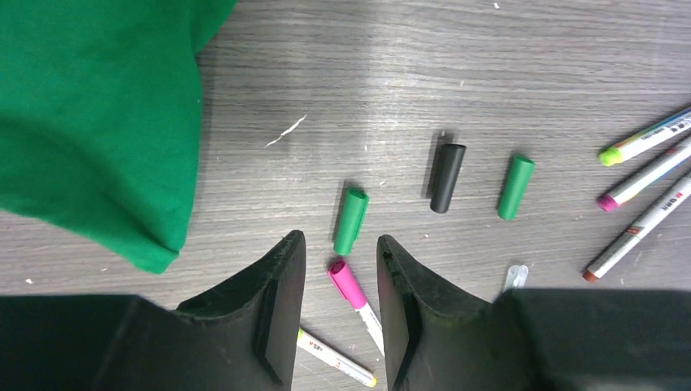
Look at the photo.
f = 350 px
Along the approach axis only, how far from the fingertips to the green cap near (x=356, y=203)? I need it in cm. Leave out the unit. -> 3.7
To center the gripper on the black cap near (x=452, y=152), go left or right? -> right
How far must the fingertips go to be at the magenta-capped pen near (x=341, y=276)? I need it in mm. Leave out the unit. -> 73
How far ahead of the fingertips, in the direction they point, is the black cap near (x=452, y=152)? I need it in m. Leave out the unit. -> 0.053
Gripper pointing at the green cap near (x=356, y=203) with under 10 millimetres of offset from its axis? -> no
